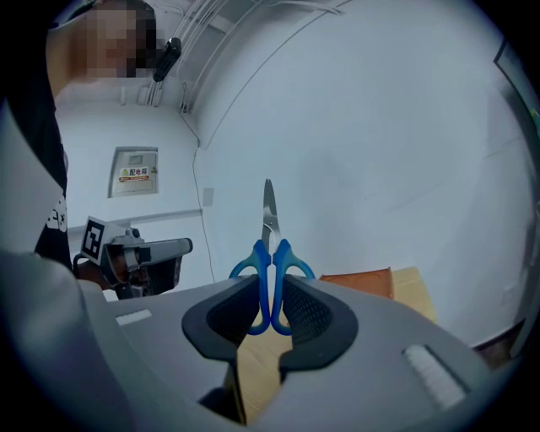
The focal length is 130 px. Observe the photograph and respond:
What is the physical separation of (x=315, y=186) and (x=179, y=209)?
3.860 ft

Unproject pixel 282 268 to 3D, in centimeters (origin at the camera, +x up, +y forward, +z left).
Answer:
(-4.8, 10.6, -1.0)

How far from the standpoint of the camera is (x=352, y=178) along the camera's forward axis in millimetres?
427

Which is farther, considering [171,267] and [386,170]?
[386,170]

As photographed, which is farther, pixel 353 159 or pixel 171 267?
pixel 353 159

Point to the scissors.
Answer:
(271, 254)

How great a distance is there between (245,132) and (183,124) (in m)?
1.286

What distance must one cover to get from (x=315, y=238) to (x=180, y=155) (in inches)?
61.91

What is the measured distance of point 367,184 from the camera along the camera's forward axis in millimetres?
393

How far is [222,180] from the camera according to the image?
3.474 ft

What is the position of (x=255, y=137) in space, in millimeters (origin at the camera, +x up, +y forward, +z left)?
(491, 739, 100)

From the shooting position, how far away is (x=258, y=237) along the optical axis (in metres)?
0.817

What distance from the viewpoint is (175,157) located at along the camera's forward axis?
1139 mm

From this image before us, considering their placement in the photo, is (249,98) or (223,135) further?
(223,135)

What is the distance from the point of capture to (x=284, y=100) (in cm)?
56.1

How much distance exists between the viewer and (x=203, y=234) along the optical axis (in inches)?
45.52

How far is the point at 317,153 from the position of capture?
0.505 meters

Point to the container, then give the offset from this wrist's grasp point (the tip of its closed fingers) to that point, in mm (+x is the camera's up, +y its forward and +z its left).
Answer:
[358,274], offset (-148, 241, -295)

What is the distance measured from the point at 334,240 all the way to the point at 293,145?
0.485m
